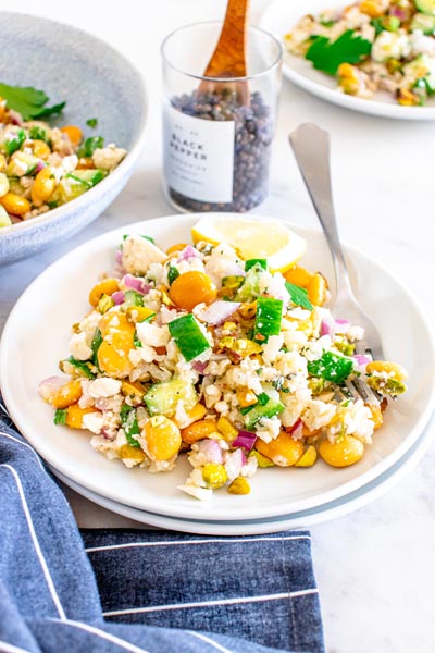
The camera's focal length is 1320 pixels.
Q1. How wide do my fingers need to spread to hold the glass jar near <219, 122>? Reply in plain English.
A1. About 6.2cm across.

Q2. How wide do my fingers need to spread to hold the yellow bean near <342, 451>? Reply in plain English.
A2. About 1.4cm across.

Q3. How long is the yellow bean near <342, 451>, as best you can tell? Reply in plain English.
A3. I'd put the yellow bean near <342, 451> at 2.1cm.

